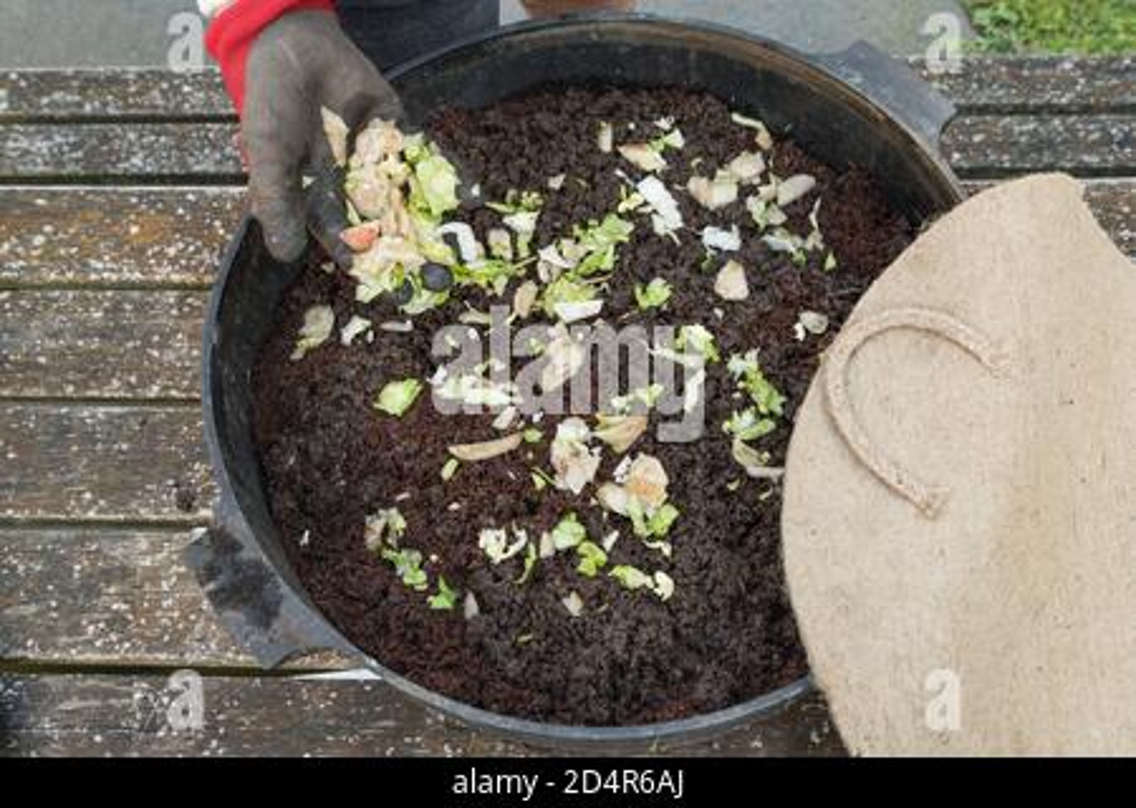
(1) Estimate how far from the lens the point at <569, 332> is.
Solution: Approx. 119.1cm.
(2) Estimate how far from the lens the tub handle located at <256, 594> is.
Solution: Approx. 107.2cm.
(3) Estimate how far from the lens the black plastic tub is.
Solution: Approx. 124.1cm.
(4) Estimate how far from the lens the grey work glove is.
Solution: Approx. 115.3cm.
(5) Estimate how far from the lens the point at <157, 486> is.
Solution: Approx. 125.1cm.
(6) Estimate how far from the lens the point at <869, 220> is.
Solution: Approx. 122.2cm.
